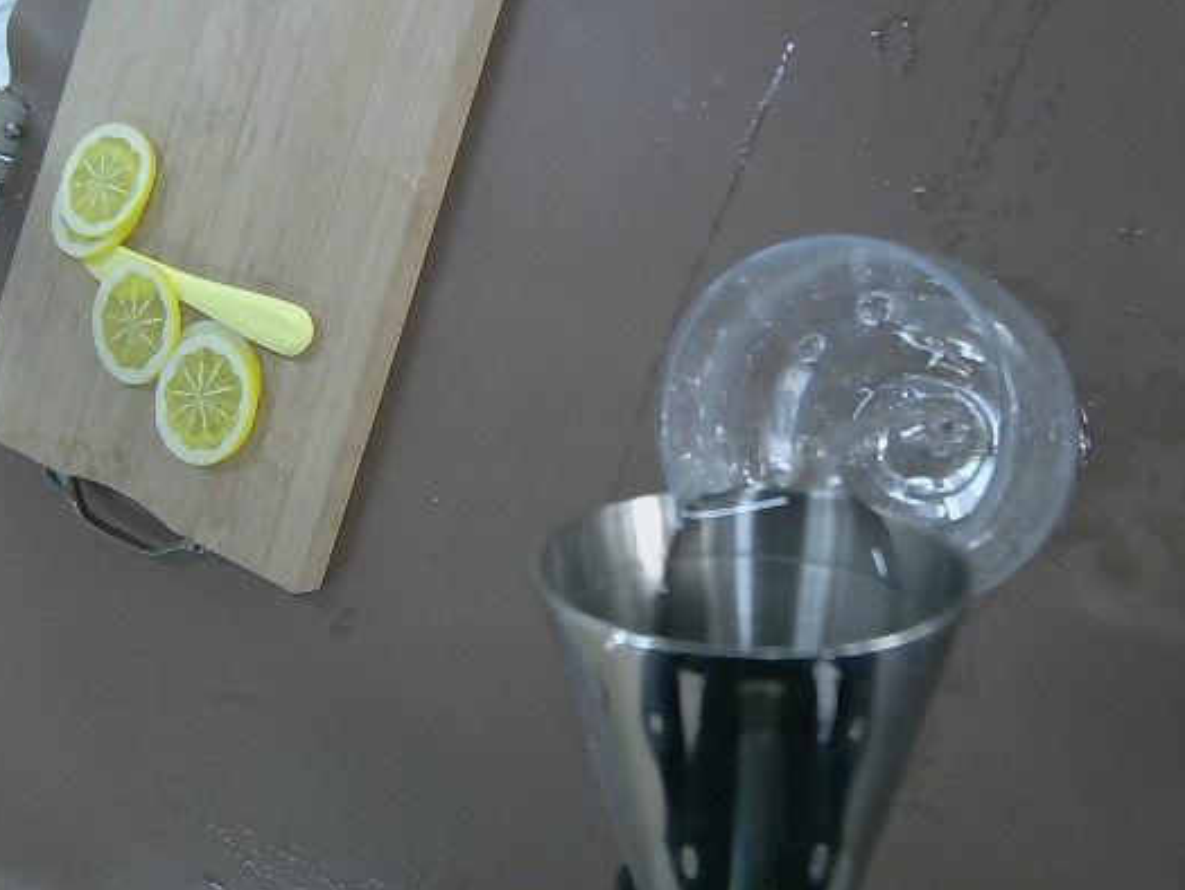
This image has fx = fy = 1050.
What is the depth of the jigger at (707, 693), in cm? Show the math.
True size ≈ 5.1 cm
Endpoints: (576, 693), (928, 693)
Apparent size = 928 - 576 = 352 px
Distance from the camera = focal length × true size / apparent size = 1050 × 5.1 / 352 = 15.2 cm
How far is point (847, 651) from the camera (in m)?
0.139
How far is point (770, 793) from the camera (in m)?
0.143
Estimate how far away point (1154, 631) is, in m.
0.328
